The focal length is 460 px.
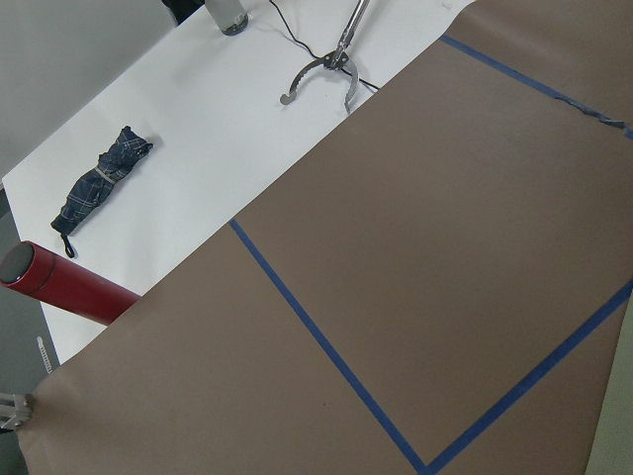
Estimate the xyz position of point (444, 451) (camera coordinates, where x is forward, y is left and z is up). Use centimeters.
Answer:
(42.9, -11.9, -19.8)

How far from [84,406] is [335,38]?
29.90 inches

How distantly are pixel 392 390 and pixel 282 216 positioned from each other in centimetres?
26.8

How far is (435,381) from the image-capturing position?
1.506 feet

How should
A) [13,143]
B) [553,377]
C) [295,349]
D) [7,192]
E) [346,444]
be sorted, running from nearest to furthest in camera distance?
1. [553,377]
2. [346,444]
3. [295,349]
4. [7,192]
5. [13,143]

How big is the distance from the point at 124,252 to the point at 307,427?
526 mm

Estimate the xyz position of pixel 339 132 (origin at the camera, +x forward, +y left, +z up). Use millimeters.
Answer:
(649, -32, 152)

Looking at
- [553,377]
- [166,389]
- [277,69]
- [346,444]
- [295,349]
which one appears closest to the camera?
[553,377]

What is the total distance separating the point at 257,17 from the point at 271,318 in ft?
2.471

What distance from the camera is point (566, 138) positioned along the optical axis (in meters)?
0.524

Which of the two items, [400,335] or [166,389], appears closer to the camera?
[400,335]

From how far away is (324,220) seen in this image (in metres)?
0.592

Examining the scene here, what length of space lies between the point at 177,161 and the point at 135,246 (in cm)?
18.6

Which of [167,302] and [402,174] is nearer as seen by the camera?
[402,174]

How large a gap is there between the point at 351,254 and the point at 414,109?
222 millimetres

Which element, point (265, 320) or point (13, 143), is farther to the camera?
point (13, 143)

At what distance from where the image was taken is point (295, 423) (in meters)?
0.491

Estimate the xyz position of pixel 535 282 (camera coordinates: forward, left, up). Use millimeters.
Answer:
(466, -221, -43)

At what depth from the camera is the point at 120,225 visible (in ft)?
2.892

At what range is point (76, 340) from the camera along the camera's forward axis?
0.775 m

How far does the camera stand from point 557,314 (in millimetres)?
446

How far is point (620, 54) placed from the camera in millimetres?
545

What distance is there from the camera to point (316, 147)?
0.651 meters
